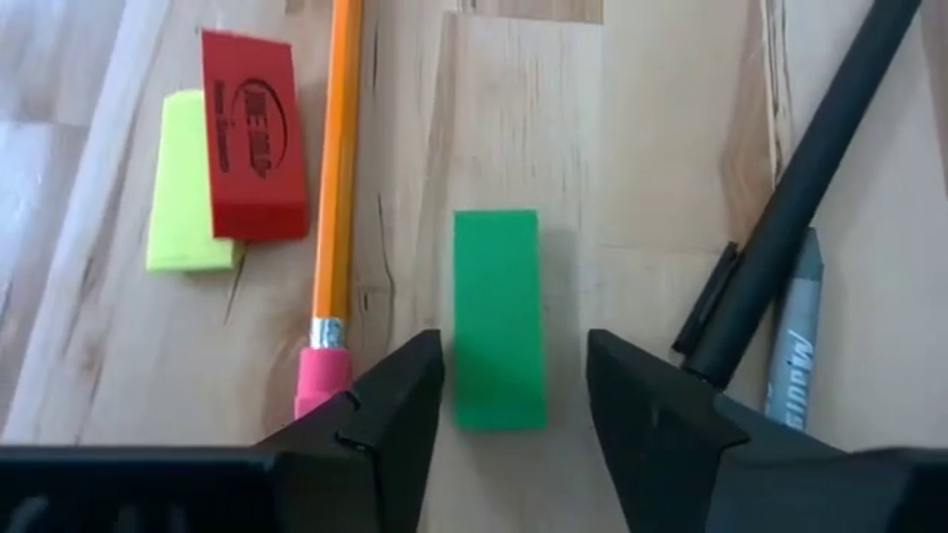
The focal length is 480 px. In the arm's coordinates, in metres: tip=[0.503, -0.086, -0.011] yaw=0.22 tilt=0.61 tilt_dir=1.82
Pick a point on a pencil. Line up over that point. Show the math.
Pencil: pixel (335, 178)
Where the gripper would land: (521, 354)
Gap right in the picture ≈ -0.042 m
Gap up in the picture ≈ 0.038 m
Picture right, in the arm's axes = (cos(yaw), sin(yaw)) = (cos(0.22), sin(0.22)) = (0.976, 0.218)
Picture up, in the arm's axes = (-sin(yaw), cos(yaw)) = (-0.218, 0.976)
Move = gap right × picture right + gap up × picture up = -0.042 × (0.976, 0.218) + 0.038 × (-0.218, 0.976) = (-0.049, 0.028) m
New position = tip + move = (0.503, -0.086) + (-0.049, 0.028) = (0.454, -0.058) m
Length of the move = √((-0.049)² + 0.028²) = 0.056 m
Lined up before the move (within 0.02 m)? 0.056 ≥ 0.02, so no
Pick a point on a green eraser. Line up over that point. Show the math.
Green eraser: pixel (496, 317)
Where the gripper would land: (521, 354)
Gap right in the picture ≈ -0.006 m
Gap up in the picture ≈ 0.006 m
Picture right, in the arm's axes = (cos(yaw), sin(yaw)) = (cos(0.22), sin(0.22)) = (0.976, 0.218)
Picture up, in the arm's axes = (-sin(yaw), cos(yaw)) = (-0.218, 0.976)
Move = gap right × picture right + gap up × picture up = -0.006 × (0.976, 0.218) + 0.006 × (-0.218, 0.976) = (-0.007, 0.005) m
New position = tip + move = (0.503, -0.086) + (-0.007, 0.005) = (0.496, -0.081) m
Length of the move = √((-0.007)² + 0.005²) = 0.009 m
Lined up before the move (within 0.02 m)? 0.009 < 0.02, so yes
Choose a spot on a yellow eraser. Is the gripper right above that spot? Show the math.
Yellow eraser: pixel (185, 185)
Where the gripper would land: (521, 354)
Gap right in the picture ≈ -0.079 m
Gap up in the picture ≈ 0.038 m
Picture right, in the arm's axes = (cos(yaw), sin(yaw)) = (cos(0.22), sin(0.22)) = (0.976, 0.218)
Picture up, in the arm's axes = (-sin(yaw), cos(yaw)) = (-0.218, 0.976)
Move = gap right × picture right + gap up × picture up = -0.079 × (0.976, 0.218) + 0.038 × (-0.218, 0.976) = (-0.085, 0.020) m
New position = tip + move = (0.503, -0.086) + (-0.085, 0.020) = (0.418, -0.066) m
Length of the move = √((-0.085)² + 0.020²) = 0.087 m
Lined up (within 0.02 m)? 0.087 ≥ 0.02, so no
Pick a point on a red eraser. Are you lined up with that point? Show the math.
Red eraser: pixel (252, 133)
Where the gripper would land: (521, 354)
Gap right in the picture ≈ -0.060 m
Gap up in the picture ≈ 0.047 m
Picture right, in the arm's axes = (cos(yaw), sin(yaw)) = (cos(0.22), sin(0.22)) = (0.976, 0.218)
Picture up, in the arm's axes = (-sin(yaw), cos(yaw)) = (-0.218, 0.976)
Move = gap right × picture right + gap up × picture up = -0.060 × (0.976, 0.218) + 0.047 × (-0.218, 0.976) = (-0.069, 0.033) m
New position = tip + move = (0.503, -0.086) + (-0.069, 0.033) = (0.434, -0.053) m
Length of the move = √((-0.069)² + 0.033²) = 0.076 m
Lined up (within 0.02 m)? 0.076 ≥ 0.02, so no
